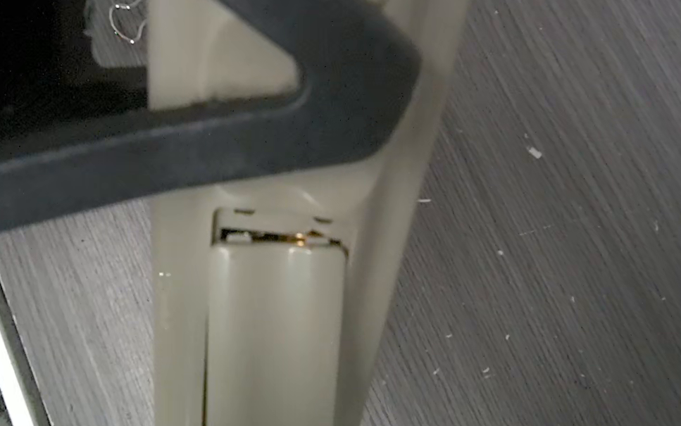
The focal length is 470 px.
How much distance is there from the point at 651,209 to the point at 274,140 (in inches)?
9.10

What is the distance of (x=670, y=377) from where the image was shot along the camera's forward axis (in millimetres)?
235

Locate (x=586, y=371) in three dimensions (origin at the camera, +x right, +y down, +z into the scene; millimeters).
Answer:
(107, 67, 232)

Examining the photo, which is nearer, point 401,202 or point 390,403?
point 401,202

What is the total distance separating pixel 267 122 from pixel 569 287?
0.21 metres

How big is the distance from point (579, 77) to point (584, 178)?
4.6 centimetres

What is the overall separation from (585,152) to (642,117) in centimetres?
3.1

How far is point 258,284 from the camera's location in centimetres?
7.8

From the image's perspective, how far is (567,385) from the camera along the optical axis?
0.23m

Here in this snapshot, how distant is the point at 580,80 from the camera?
0.24m

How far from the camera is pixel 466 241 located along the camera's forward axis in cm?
23.2

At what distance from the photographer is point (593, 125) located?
0.799ft

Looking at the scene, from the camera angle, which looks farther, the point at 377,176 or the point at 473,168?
the point at 473,168

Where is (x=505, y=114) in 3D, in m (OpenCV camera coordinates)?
(0.076, -0.043, 0.240)

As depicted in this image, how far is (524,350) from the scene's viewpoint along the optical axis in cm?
23.0

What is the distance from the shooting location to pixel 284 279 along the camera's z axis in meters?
0.08
